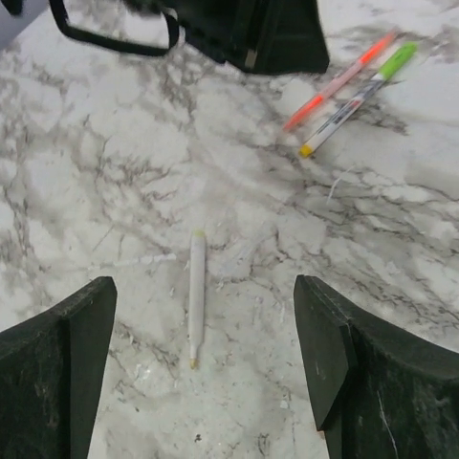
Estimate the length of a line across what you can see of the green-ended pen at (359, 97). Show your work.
Physical size: about 14.4 cm
Opposite edges: (302, 155), (414, 43)
Size in the image = sqrt((414 - 302)^2 + (155 - 43)^2) = 158 px
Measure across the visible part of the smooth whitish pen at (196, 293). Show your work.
Physical size: about 11.4 cm
Opposite edges: (195, 368), (198, 230)
Size in the image = sqrt((198 - 195)^2 + (368 - 230)^2) = 138 px
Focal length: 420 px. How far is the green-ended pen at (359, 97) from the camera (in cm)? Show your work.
Depth = focal length * physical size / size in the image = 420 * 14.4 / 158 = 38.3 cm
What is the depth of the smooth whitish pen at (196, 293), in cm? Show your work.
Depth = focal length * physical size / size in the image = 420 * 11.4 / 138 = 34.7 cm
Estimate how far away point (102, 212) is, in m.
0.407
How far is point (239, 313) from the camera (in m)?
0.321
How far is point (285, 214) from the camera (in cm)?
34.4
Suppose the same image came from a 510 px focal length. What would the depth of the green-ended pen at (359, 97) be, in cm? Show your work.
Depth = focal length * physical size / size in the image = 510 * 14.4 / 158 = 46.5 cm
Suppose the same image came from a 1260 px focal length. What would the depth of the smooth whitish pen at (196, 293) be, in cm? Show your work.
Depth = focal length * physical size / size in the image = 1260 * 11.4 / 138 = 104.1 cm
